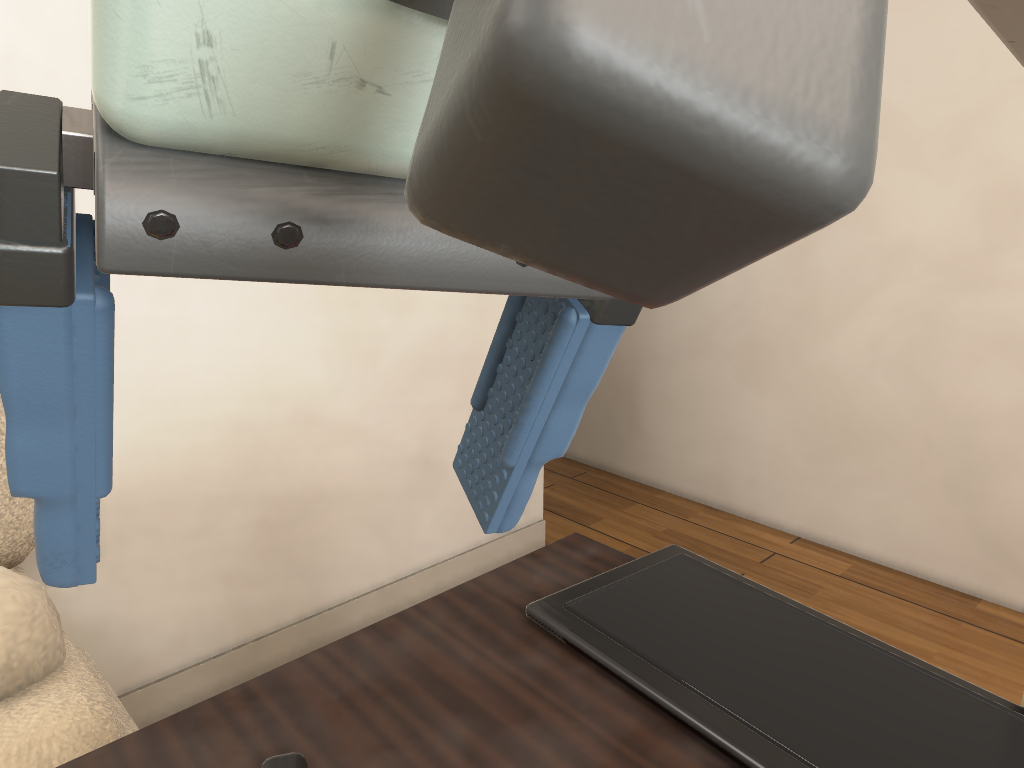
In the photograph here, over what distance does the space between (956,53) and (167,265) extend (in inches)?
85.16

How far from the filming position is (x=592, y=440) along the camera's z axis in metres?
2.88

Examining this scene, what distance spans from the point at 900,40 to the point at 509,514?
83.91 inches

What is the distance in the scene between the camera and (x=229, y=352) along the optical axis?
1.48m

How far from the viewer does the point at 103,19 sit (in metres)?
0.09

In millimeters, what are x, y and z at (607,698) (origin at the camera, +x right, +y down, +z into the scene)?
(50, 164, 390)

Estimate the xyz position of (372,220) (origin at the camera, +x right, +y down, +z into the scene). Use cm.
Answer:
(-2.2, -2.6, 12.0)

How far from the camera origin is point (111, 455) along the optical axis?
145mm

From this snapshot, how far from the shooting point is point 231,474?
5.002ft

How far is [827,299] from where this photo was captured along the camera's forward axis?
212.4 centimetres

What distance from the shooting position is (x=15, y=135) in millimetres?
111

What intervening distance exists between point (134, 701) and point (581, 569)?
51.82 inches

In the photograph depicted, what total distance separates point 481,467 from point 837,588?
2079 mm

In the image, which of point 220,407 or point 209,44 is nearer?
point 209,44

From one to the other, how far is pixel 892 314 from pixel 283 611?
1.71 metres

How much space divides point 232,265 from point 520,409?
0.286 feet

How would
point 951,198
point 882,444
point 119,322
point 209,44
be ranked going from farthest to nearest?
point 882,444, point 951,198, point 119,322, point 209,44

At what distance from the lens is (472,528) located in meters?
2.03

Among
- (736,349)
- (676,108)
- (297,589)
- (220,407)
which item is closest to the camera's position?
(676,108)

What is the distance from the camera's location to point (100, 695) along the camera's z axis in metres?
0.85

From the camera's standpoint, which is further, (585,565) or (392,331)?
(392,331)

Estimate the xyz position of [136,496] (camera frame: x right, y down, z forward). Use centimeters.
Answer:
(-70.1, 21.0, 140.2)

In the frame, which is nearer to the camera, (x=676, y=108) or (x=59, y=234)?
(x=676, y=108)
